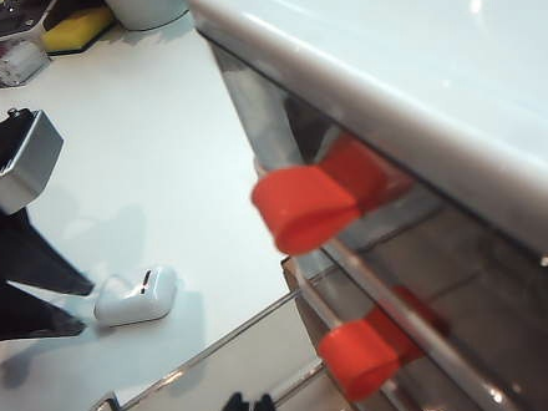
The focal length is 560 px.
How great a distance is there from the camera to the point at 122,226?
0.513 meters

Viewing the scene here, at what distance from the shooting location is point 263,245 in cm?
43.7

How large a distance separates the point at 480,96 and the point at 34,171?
0.931ft

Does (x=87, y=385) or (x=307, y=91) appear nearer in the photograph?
(x=307, y=91)

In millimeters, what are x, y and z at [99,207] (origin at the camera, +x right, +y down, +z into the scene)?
(-165, 2, 549)

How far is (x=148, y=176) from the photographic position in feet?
1.852

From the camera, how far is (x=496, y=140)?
0.200 feet

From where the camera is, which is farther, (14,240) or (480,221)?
(14,240)

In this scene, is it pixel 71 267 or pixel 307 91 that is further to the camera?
pixel 71 267

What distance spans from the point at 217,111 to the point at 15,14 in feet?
1.908

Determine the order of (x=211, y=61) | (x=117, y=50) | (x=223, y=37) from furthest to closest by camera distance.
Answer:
(x=117, y=50), (x=211, y=61), (x=223, y=37)

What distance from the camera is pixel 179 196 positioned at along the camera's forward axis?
0.522 metres

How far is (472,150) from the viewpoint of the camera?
0.062 m

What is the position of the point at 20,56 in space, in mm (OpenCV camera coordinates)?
(-381, -224, 877)

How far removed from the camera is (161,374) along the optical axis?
14.63 inches

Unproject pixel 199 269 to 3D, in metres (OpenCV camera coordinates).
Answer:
(-0.056, 0.049, 0.437)

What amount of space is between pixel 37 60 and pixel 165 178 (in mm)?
478

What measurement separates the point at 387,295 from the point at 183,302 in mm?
317

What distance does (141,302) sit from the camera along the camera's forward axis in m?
0.402

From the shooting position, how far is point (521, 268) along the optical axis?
0.227ft

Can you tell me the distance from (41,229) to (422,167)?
52.9 cm

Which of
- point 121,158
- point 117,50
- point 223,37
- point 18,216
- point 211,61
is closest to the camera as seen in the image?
point 223,37

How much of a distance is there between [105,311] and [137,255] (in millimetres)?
74
